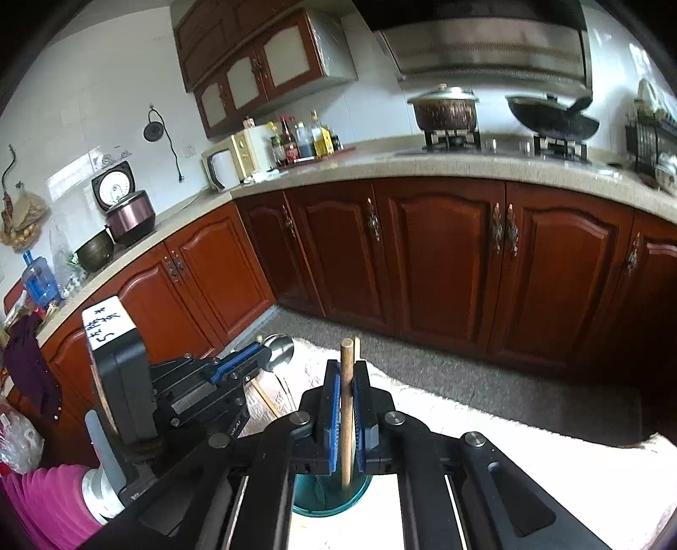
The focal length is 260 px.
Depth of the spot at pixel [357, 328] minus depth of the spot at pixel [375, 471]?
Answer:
About 1.24 m.
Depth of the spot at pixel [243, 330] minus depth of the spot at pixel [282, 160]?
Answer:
About 0.20 m.
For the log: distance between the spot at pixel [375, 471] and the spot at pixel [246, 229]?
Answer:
About 1.37 m.
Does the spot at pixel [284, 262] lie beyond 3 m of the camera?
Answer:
No.
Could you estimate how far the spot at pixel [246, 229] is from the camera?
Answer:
About 1.27 m.
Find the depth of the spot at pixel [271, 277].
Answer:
About 1.43 m.
